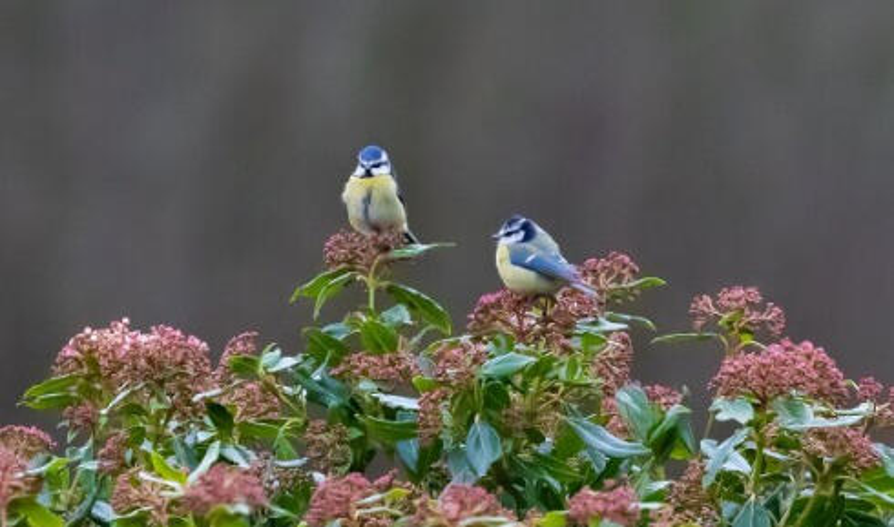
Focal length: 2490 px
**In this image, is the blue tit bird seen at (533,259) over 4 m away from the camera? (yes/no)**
No

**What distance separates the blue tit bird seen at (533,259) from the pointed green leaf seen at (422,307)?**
0.2 m

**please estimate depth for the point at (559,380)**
2.0 m

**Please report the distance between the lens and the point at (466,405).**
2.0 m

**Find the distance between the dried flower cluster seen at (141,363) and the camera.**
2.0 m

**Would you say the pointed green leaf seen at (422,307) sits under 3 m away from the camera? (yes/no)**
Yes

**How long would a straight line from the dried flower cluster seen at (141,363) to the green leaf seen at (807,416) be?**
0.5 m

